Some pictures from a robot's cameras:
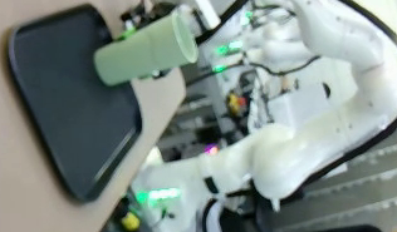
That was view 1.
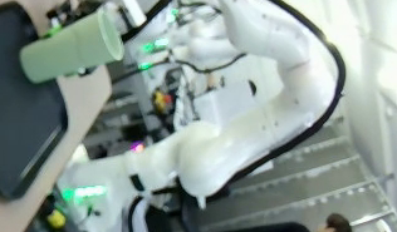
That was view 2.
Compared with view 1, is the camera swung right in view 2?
yes
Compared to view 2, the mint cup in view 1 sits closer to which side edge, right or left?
right
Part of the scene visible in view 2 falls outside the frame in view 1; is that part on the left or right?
right
